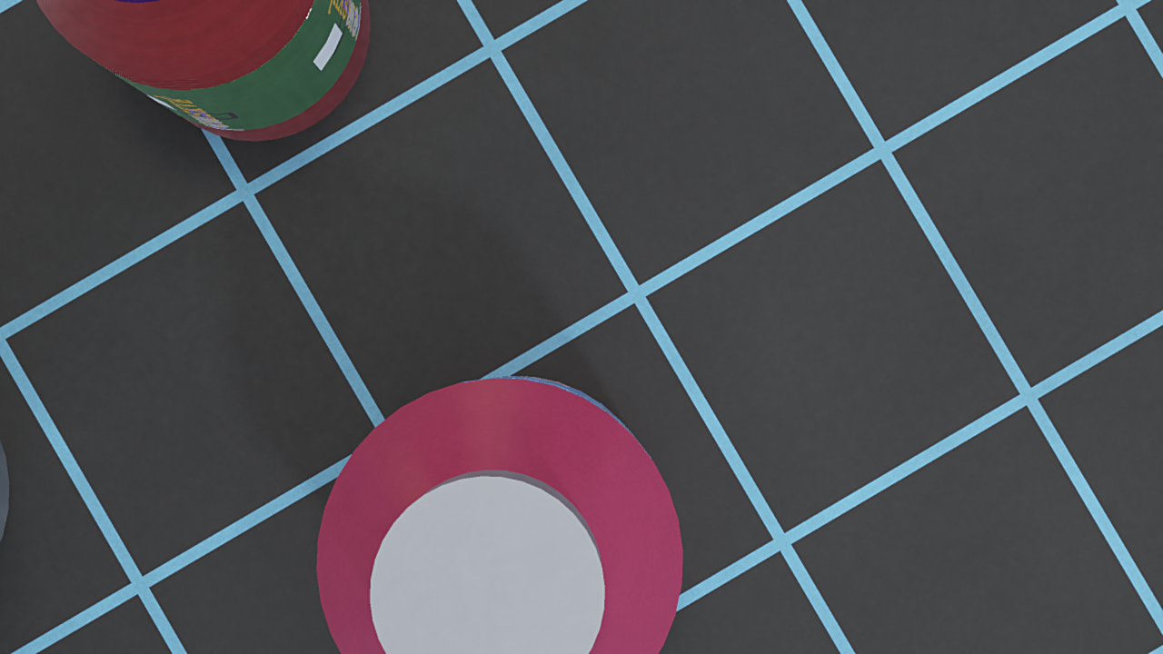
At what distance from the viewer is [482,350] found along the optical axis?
316 millimetres

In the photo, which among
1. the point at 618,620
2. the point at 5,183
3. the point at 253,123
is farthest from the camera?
the point at 5,183

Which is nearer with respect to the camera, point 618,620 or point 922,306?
point 618,620

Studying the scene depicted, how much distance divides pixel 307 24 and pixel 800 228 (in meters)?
0.108

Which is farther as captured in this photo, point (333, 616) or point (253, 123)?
point (253, 123)

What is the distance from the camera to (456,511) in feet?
0.671

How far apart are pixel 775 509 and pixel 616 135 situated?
3.16 inches

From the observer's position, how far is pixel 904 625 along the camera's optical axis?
0.315 m

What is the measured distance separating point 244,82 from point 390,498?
0.263 ft

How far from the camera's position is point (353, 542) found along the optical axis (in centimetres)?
22.8

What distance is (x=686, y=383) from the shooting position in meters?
0.316

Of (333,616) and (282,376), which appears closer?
(333,616)

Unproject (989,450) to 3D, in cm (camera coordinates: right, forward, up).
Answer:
(8.1, 31.6, -2.4)

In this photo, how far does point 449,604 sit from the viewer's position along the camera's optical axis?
20.4 cm

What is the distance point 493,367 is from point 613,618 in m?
0.101

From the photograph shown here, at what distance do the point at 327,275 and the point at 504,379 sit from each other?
0.291 feet

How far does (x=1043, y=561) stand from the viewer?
1.036ft

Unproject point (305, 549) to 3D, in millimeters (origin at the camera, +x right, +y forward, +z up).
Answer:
(-54, 315, -44)

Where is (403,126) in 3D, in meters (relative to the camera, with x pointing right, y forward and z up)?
(-0.035, 0.317, 0.040)

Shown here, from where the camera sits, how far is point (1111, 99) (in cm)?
31.8

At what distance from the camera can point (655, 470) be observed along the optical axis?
23.8 cm

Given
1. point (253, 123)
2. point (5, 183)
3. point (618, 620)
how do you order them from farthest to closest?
1. point (5, 183)
2. point (253, 123)
3. point (618, 620)
